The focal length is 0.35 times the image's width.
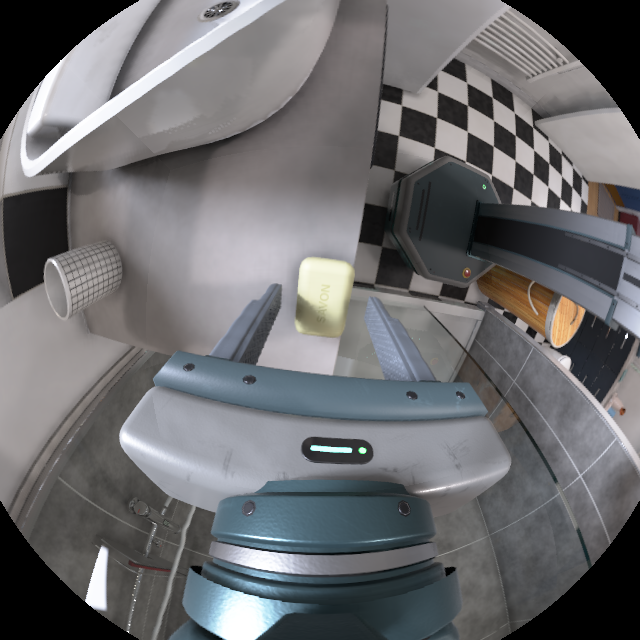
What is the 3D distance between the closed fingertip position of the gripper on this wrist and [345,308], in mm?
22

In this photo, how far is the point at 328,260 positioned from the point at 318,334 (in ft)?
0.243

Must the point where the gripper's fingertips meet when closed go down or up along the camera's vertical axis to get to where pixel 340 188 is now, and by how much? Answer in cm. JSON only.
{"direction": "up", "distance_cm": 10.6}

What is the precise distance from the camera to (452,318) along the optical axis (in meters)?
1.095

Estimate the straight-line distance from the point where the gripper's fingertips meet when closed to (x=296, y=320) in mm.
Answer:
35

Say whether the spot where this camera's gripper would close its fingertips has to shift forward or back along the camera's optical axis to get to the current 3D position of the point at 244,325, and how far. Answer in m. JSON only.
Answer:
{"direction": "back", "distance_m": 0.085}

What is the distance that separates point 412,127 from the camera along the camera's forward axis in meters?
0.737

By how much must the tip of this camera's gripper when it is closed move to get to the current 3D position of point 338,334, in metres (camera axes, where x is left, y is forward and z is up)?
(-0.015, 0.015, -0.032)

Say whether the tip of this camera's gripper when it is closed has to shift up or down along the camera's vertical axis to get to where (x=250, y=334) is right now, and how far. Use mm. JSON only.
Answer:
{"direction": "down", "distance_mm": 25}

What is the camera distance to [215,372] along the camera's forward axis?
71 mm

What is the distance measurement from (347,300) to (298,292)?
4.7 centimetres

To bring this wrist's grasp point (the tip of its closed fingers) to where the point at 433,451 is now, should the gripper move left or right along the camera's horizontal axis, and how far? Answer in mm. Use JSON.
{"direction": "right", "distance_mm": 29}

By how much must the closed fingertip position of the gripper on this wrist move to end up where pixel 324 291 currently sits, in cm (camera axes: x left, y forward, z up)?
(0.0, -0.7, 0.9)

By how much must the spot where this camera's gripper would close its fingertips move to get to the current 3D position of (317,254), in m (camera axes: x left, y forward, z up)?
(0.007, 0.004, 0.047)

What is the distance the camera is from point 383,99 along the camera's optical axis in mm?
674

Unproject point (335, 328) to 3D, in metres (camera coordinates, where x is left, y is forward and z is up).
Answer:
(-0.015, 0.218, -0.008)

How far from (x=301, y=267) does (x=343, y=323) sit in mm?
69

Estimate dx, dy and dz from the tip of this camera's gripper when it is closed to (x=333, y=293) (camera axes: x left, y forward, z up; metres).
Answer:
(-0.008, -0.006, 0.007)

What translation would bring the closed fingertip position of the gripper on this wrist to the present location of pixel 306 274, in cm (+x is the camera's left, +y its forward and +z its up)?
(1.6, -1.2, 2.4)

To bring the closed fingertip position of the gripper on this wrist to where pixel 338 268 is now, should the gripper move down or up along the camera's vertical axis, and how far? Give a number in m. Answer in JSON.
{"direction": "up", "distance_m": 0.029}
